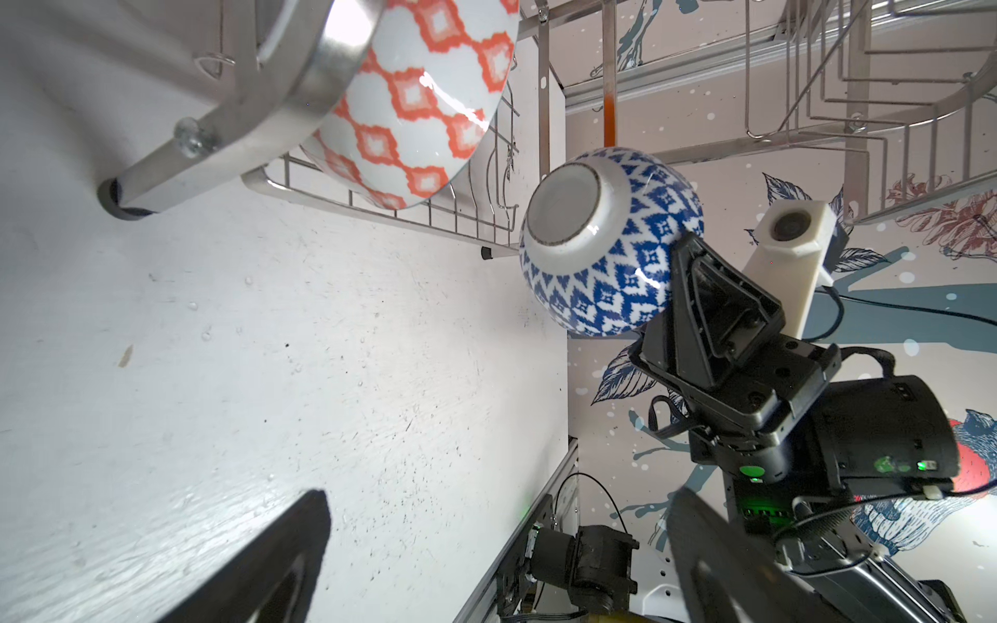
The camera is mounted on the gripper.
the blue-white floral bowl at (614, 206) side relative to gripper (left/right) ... right
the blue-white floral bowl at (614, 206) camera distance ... 18.2 centimetres
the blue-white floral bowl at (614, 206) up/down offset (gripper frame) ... up 4.8 centimetres
